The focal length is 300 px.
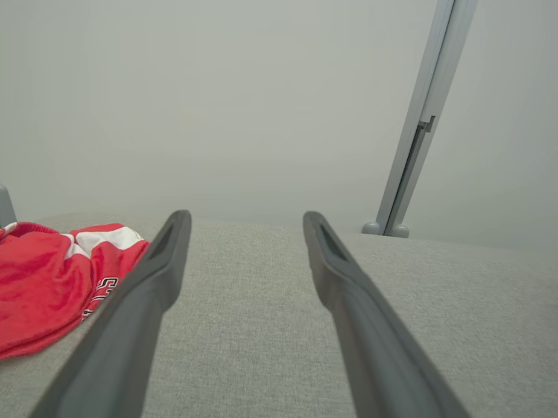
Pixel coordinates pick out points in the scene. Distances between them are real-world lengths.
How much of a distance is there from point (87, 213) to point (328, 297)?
1.575 feet

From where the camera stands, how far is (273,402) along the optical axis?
0.203 metres

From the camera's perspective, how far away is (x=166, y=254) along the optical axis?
0.080 meters

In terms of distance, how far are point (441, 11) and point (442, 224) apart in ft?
1.507

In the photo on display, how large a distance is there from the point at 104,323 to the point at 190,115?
62.6 cm

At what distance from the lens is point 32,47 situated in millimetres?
553

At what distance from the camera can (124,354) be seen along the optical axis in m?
0.058

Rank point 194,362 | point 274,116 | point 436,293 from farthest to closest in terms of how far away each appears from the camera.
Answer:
point 274,116
point 436,293
point 194,362

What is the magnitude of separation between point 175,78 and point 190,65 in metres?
0.043

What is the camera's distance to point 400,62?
583 mm

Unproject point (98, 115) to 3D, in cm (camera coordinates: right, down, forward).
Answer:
(-40.3, -20.8, 62.2)

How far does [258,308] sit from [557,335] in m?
0.286

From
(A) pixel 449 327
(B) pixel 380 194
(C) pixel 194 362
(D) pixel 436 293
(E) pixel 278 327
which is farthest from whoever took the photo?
(B) pixel 380 194

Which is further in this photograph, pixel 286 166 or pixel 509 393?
pixel 286 166

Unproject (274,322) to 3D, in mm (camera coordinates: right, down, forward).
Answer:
(-5, 101, 263)

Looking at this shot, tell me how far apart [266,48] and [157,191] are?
0.413 metres

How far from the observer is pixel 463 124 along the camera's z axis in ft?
2.092

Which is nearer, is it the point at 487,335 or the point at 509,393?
the point at 509,393

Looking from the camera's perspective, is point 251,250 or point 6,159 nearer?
point 251,250

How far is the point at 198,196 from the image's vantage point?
2.338ft

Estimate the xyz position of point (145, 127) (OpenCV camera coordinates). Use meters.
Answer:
(-0.299, -0.181, 0.635)

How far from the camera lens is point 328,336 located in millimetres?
256

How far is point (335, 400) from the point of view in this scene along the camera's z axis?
0.211 meters
